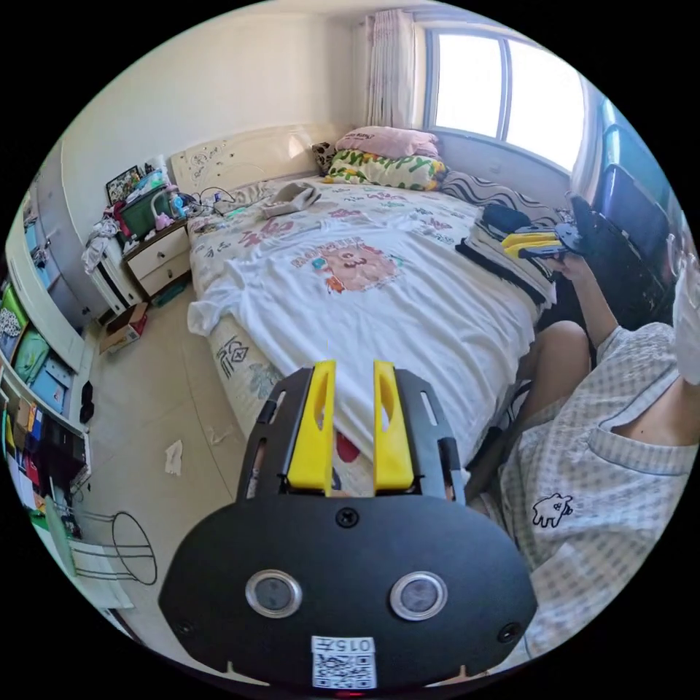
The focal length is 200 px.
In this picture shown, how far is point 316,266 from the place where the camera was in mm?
502

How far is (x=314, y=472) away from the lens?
62 millimetres

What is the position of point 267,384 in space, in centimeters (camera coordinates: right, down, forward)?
(-13.8, 4.6, 30.8)

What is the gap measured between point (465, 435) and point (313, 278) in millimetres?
454

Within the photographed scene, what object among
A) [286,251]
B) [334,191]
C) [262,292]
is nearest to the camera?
[262,292]

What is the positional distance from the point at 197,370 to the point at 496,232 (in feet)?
4.831

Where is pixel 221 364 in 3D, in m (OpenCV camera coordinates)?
(-0.268, 0.017, 0.361)

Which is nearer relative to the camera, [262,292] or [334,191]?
[262,292]

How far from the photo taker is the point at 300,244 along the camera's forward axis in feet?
1.895

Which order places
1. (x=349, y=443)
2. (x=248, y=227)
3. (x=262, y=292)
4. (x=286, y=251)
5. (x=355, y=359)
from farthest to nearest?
(x=248, y=227) > (x=286, y=251) > (x=262, y=292) > (x=355, y=359) > (x=349, y=443)

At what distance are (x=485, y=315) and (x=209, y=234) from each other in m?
1.256

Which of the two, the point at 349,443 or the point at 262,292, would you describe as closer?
the point at 349,443

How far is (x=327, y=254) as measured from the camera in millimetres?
530

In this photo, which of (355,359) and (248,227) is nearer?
(355,359)

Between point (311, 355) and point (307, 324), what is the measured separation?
79 millimetres

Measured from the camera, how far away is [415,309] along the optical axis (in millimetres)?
401

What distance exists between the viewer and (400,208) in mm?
817

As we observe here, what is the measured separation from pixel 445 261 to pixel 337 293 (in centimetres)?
35.5

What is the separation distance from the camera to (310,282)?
1.515ft

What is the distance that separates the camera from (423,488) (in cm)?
5.6

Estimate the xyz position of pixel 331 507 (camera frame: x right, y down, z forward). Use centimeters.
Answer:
(-0.6, 4.2, 4.7)

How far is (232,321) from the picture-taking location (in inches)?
15.70

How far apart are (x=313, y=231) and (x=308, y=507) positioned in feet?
2.552
